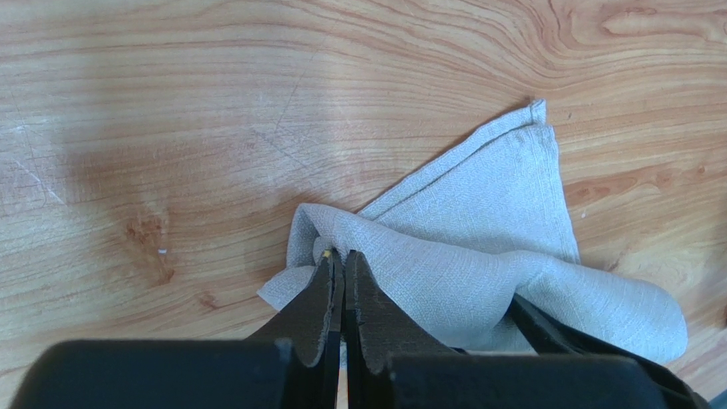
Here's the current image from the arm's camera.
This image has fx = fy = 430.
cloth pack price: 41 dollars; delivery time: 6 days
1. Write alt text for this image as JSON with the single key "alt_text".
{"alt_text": "Black gripper at a folded pale cloth on a wood-grain surface"}
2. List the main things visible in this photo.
Wooden surface, light cloth, black gripper
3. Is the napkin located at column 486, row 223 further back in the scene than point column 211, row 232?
Yes
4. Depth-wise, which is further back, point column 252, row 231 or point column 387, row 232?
Point column 387, row 232
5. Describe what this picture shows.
A black gripper is at a partly folded, pale grey-blue cloth lying on a wood-grain surface.
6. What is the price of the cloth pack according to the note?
41 dollars
